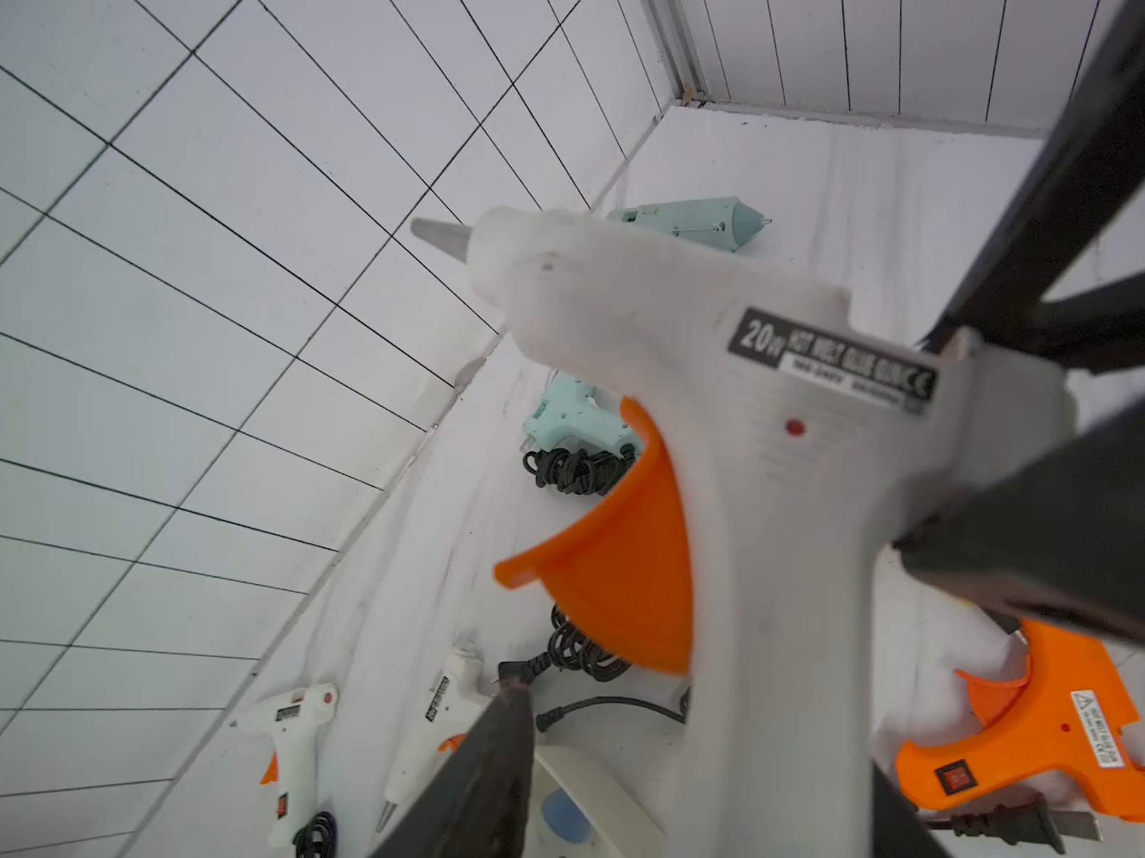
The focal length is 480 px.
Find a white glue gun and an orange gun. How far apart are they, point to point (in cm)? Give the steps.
White glue gun: at (285, 716), depth ≈ 42.4 cm
Orange gun: at (1053, 716), depth ≈ 21.9 cm
Gap in the image plane ≈ 51.5 cm
Depth gap = 42.4 − 21.9 = 20.5 cm
Total distance = √(gap in the image plane² + depth gap²) = √(51.5² + 20.5²) = 55.4 cm
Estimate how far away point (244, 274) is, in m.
0.39
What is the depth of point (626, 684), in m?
0.32
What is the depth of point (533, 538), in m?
0.40
